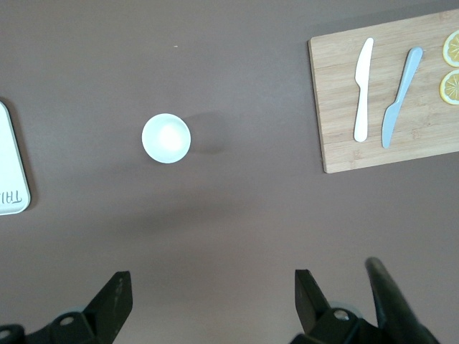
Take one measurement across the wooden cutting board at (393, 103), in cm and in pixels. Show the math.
True size ≈ 23.7 cm
Edges: (380, 24), (403, 160)
Size in pixels = √((403 − 380)² + (160 − 24)²) = 138 px
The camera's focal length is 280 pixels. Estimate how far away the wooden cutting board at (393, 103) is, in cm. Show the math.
Depth = focal length × true size ÷ size in pixels = 280 × 23.7 ÷ 138 = 48.1 cm
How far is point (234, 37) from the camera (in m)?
0.481
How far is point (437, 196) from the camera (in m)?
0.527
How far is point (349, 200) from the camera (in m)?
0.530
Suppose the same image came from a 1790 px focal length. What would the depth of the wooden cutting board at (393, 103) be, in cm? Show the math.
Depth = focal length × true size ÷ size in pixels = 1790 × 23.7 ÷ 138 = 307.4 cm
